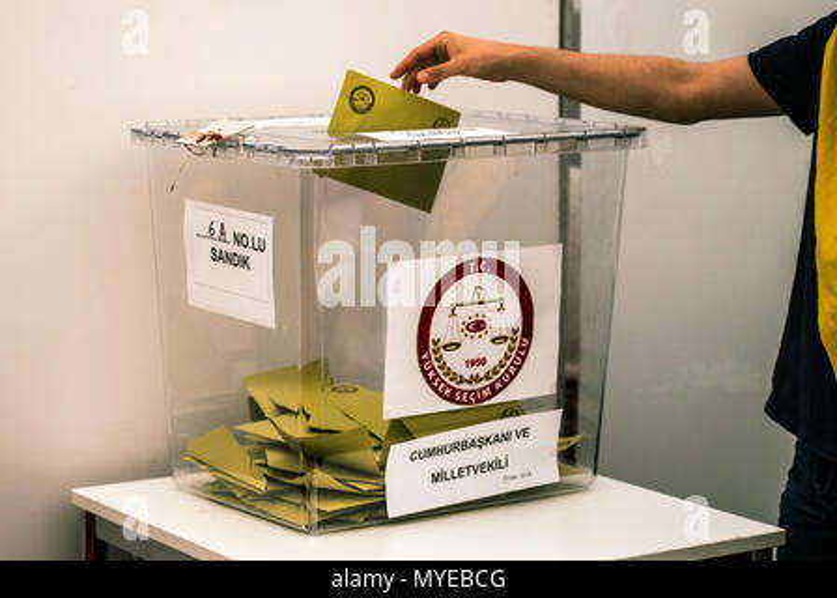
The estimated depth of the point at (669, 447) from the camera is 286cm.
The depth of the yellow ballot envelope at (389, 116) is 233cm.
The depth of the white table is 226cm.
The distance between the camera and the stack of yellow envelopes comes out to 225cm.
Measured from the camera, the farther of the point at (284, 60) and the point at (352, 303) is the point at (284, 60).
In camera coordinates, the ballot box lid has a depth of 222cm.
